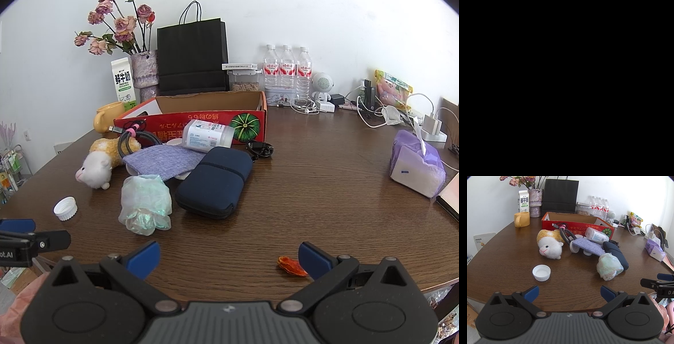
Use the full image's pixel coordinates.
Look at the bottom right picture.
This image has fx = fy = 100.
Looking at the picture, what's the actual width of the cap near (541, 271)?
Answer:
It's about 4.1 cm across.
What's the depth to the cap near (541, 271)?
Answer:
Close to 21.2 cm.
